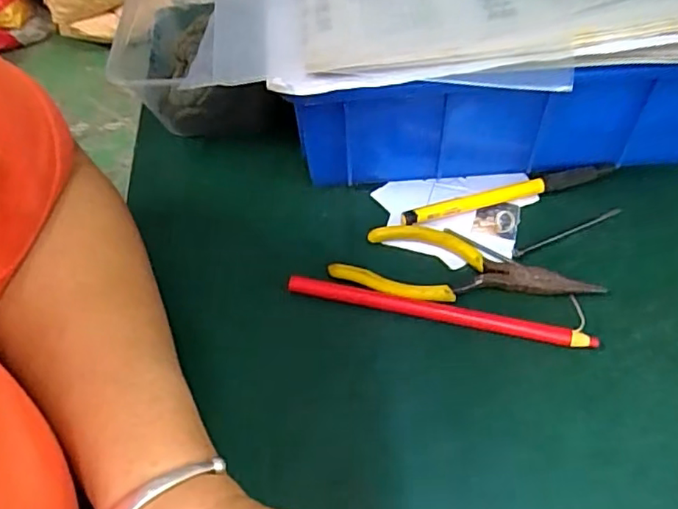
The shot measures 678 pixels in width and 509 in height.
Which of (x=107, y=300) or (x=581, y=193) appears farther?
(x=581, y=193)

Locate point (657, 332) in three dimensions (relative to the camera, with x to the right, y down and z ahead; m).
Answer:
(0.165, 0.041, 0.302)

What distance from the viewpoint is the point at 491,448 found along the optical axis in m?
0.28

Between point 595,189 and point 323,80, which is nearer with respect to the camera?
point 323,80

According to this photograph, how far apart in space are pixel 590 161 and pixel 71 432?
0.31 m

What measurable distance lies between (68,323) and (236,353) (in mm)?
95

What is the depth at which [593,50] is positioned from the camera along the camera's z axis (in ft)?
0.92

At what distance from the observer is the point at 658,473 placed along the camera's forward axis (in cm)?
26.5

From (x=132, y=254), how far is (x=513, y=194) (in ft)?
0.71

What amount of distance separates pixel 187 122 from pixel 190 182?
0.135 ft

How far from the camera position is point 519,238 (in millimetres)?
335

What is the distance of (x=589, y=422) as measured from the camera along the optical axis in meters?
0.28

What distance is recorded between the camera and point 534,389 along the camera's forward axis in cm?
28.9

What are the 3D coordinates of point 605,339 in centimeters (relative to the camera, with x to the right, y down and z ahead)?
(13.7, 4.4, 30.0)

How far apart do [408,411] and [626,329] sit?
0.12 m

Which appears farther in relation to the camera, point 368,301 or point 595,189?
point 595,189

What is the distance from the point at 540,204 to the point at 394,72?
0.13m

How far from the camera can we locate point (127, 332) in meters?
0.24

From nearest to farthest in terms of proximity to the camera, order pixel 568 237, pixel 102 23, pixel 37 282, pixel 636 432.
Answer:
pixel 37 282
pixel 636 432
pixel 568 237
pixel 102 23

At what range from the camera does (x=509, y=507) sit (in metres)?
0.26

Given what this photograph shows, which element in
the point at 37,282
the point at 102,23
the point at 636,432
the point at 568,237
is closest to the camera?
the point at 37,282

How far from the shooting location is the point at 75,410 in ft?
0.68

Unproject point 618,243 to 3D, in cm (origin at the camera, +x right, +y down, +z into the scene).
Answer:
(15.9, -0.6, 33.2)
